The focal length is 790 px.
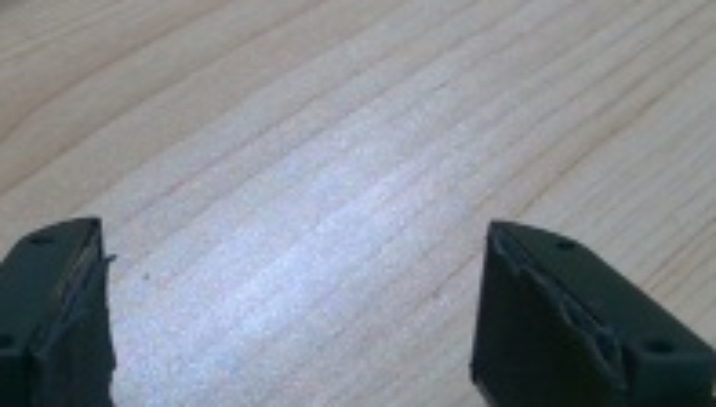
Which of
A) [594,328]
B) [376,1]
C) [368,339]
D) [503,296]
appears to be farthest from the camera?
[376,1]

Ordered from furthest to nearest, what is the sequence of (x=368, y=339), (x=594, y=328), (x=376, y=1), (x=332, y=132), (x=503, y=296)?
(x=376, y=1) → (x=332, y=132) → (x=368, y=339) → (x=503, y=296) → (x=594, y=328)

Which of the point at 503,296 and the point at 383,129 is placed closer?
the point at 503,296

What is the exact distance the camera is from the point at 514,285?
0.100 meters

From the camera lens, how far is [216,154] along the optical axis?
5.98 inches

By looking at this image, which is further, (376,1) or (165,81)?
(376,1)

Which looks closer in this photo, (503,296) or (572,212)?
(503,296)

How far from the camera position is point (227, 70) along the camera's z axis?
6.45 inches

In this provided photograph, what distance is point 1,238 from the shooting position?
131 mm

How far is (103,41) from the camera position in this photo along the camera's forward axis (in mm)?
160

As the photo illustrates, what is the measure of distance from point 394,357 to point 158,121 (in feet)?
0.210

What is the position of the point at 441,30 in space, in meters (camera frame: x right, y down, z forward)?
(0.018, -0.038, 0.185)

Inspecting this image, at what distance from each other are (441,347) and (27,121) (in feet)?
0.287

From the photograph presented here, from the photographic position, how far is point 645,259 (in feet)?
0.539

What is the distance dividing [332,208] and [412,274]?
0.064 ft

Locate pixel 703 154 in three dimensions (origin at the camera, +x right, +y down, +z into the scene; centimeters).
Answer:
(7.3, -1.0, 18.4)

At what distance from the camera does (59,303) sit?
8.1 centimetres

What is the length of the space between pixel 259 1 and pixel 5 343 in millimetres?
119

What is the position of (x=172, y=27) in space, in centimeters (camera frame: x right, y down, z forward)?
(-3.9, -3.7, 16.6)

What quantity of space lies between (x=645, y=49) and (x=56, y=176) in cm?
13.7

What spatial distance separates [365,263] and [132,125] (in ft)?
0.170

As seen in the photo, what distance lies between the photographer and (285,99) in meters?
0.163

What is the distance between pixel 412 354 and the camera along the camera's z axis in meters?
0.140
